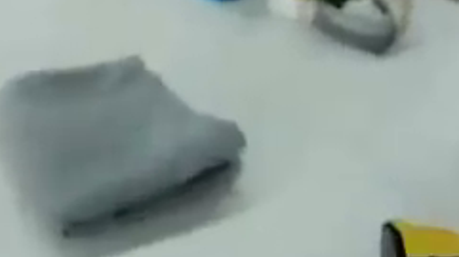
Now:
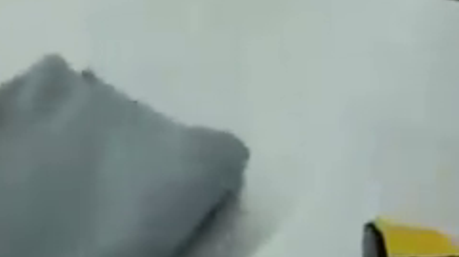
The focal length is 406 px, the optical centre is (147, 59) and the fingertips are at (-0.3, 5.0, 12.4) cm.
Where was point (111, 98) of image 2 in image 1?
[164, 91]
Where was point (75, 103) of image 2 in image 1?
[139, 88]
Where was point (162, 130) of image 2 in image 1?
[193, 116]
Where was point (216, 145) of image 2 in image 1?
[222, 130]
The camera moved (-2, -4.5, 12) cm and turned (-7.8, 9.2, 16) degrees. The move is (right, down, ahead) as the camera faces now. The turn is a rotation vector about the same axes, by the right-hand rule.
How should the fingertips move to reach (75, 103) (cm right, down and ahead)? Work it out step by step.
In image 1: (139, 88)
Lens distortion: small
Corrected for the turn = (139, 88) rotated by (7.8, -9.2, -16) degrees = (75, 44)
Shift in y = 44 − 103 = -59 px
Pixels from centre = 44 − 59 = -15 px
Depth = (focal length × move down − pixels from centre × move ahead) / shift = (406 × (-4.5) − (-15) × 12) / (-59) = (-1827 − (-180)) / (-59) = -1647 / (-59) = 27.9 cm
Right of the camera = (x − centre x) × depth / focal length = (75 − 147) × 27.9 / 406 = -4.9 cm
Down from the camera = (y − centre y) × depth / focal length = (103 − 59) × 27.9 / 406 = 3.0 cm
Offset = (right, down, depth) − fingertips = (-4.9, 3.0, 27.9) − (-0.3, 5.0, 12.4) = (-4.6, -2.0, 15.5) cm
Is that point where the fingertips would close? no
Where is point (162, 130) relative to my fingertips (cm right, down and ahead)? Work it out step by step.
In image 1: (193, 116)
Lens distortion: small
Corrected for the turn = (193, 116) rotated by (7.8, -9.2, -16) degrees = (134, 55)
Shift in y = 55 − 130 = -75 px
Pixels from centre = 55 − 59 = -4 px
Depth = (focal length × move down − pixels from centre × move ahead) / shift = (406 × (-4.5) − (-4) × 12) / (-75) = (-1827 − (-48)) / (-75) = -1779 / (-75) = 23.7 cm
Right of the camera = (x − centre x) × depth / focal length = (162 − 147) × 23.7 / 406 = 0.9 cm
Down from the camera = (y − centre y) × depth / focal length = (130 − 59) × 23.7 / 406 = 4.1 cm
Offset = (right, down, depth) − fingertips = (0.9, 4.1, 23.7) − (-0.3, 5.0, 12.4) = (1.2, -0.9, 11.3) cm
Is that point where the fingertips would close? no
